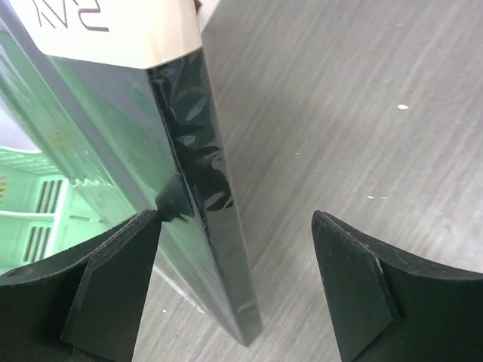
Give me the side offset to the label, measured from the fingertips. Measure in centimeters. left 2.3 cm
